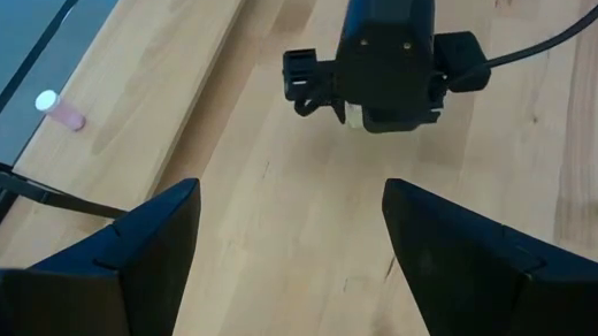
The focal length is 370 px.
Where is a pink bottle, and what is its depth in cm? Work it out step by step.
Location: (52, 105)
Edges: (38, 95), (84, 124)
Size in pixels = √((84 - 38)² + (124 - 95)²) = 54 px
True size ≈ 6.5 cm
Distance = focal length × true size / size in pixels = 370 × 6.5 / 54 = 44.5 cm
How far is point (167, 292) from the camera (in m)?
0.082
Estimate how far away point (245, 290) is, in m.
0.406
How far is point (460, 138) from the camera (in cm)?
43.0
